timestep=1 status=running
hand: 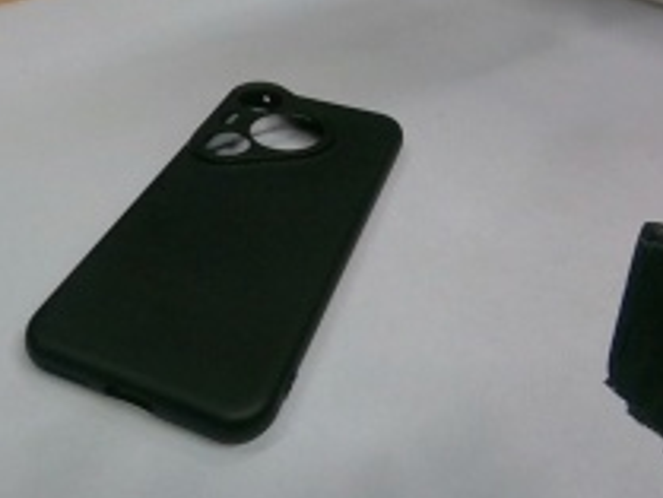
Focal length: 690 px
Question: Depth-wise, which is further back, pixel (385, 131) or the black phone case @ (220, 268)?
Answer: pixel (385, 131)

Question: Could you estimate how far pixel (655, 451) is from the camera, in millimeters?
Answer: 195 millimetres

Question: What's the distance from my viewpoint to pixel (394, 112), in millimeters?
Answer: 310 millimetres

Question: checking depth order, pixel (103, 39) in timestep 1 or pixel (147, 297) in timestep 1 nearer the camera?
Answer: pixel (147, 297) in timestep 1

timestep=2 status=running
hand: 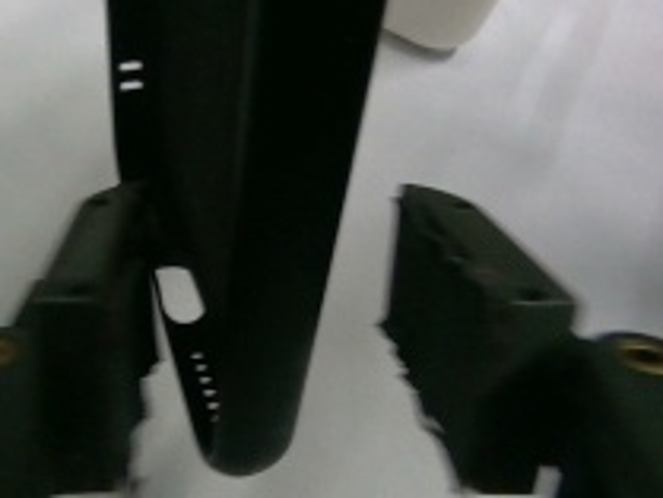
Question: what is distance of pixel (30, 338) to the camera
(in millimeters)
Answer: 68 millimetres

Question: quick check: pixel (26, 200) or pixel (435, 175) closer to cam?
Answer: pixel (26, 200)

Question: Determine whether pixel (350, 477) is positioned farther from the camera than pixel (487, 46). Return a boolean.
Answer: false

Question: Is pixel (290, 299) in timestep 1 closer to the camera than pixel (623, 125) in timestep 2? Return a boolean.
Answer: true

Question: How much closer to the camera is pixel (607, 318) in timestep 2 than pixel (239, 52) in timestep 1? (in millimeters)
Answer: 112 millimetres

